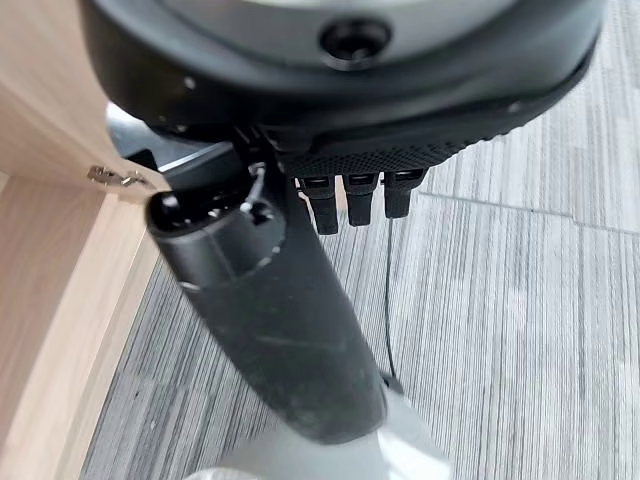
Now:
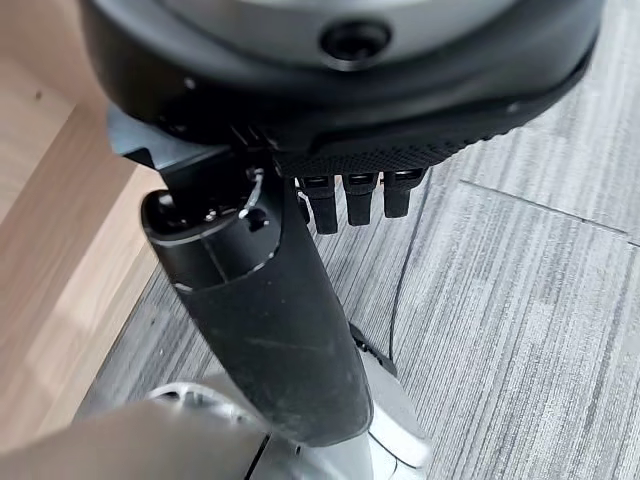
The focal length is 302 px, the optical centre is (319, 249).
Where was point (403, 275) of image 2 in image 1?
[387, 290]
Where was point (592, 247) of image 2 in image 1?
[545, 233]
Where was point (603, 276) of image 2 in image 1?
[561, 257]
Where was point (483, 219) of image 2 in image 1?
[447, 224]
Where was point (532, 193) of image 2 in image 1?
[484, 194]
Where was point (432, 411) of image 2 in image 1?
[444, 416]
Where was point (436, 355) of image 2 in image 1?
[435, 361]
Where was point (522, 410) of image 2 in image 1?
[523, 395]
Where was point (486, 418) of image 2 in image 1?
[494, 411]
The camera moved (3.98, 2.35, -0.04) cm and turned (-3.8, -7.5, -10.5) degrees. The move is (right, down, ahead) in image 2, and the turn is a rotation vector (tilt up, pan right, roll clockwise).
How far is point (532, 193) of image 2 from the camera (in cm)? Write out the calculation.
In image 1: (484, 194)
Lens distortion: small
With the camera's turn undone = (484, 194) rotated by (3.8, 7.5, 10.5) degrees = (552, 205)
Disparity in x = 552 − 532 = 20 px
Pixels from centre = 552 − 319 = 233 px
Depth = (focal length × move right − pixels from centre × move ahead) ÷ disparity = (302 × 3.98 − 233 × (-0.04)) ÷ 20 = (1201.96 − (-9.32)) ÷ 20 = 1211.28 ÷ 20 = 60.6 cm
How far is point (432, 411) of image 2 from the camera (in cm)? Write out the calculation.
In image 1: (444, 416)
Lens distortion: small
With the camera's turn undone = (444, 416) rotated by (3.8, 7.5, 10.5) degrees = (455, 423)
Disparity in x = 455 − 432 = 23 px
Pixels from centre = 455 − 319 = 136 px
Depth = (focal length × move right − pixels from centre × move ahead) ÷ disparity = (302 × 3.98 − 136 × (-0.04)) ÷ 23 = (1201.96 − (-5.44)) ÷ 23 = 1207.4 ÷ 23 = 52.5 cm
